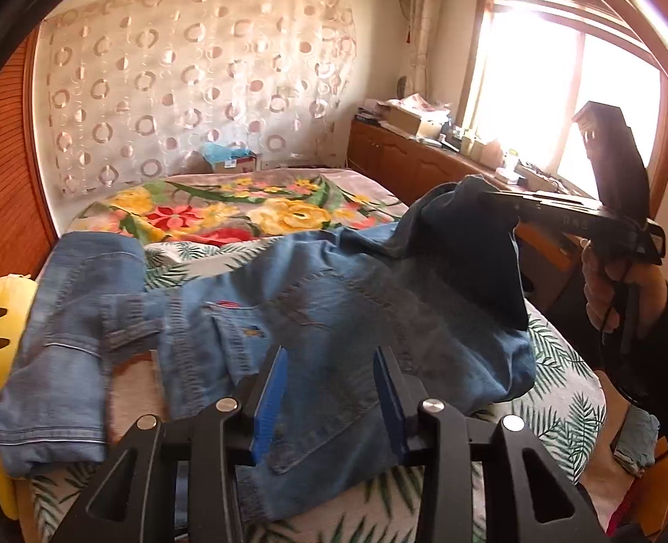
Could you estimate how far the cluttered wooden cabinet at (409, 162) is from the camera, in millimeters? 1617
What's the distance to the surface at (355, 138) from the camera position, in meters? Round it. 1.99
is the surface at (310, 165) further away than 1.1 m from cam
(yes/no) yes
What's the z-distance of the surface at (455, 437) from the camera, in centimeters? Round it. 6
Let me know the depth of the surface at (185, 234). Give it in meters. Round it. 0.79
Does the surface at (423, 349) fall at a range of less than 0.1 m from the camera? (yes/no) no
